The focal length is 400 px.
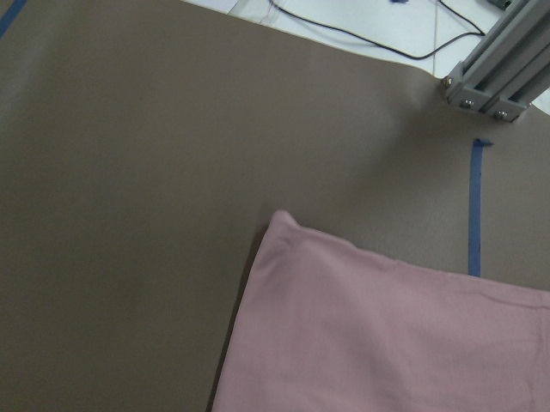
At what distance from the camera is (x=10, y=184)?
0.262m

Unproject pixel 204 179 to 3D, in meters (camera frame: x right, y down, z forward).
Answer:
(-0.051, -0.021, 0.290)

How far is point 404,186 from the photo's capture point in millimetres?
319

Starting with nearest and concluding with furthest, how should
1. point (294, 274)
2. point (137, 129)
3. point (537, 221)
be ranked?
point (294, 274) → point (137, 129) → point (537, 221)

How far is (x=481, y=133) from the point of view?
0.357 m

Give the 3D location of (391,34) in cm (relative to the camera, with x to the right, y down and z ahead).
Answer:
(15.9, -23.8, 54.7)

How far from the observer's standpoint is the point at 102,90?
11.93 inches

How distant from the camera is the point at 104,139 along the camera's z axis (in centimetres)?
28.7

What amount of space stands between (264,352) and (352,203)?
127 millimetres

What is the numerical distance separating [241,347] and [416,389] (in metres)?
0.116

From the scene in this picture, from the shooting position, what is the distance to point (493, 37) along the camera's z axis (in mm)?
310

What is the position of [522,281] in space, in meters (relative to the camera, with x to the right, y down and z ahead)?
(0.189, 0.056, 0.305)

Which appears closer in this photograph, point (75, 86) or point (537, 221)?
point (75, 86)

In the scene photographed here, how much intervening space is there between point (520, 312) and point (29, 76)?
40.3 cm

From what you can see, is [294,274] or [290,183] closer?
[294,274]

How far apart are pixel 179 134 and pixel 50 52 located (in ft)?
0.395

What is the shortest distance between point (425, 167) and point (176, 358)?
0.239 m

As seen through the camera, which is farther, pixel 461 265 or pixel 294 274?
pixel 461 265

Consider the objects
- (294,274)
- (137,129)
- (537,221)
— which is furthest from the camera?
(537,221)

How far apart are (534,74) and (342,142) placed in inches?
6.30

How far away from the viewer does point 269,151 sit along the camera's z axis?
309 mm

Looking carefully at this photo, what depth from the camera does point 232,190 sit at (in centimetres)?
29.0

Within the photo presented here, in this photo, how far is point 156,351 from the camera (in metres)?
0.239
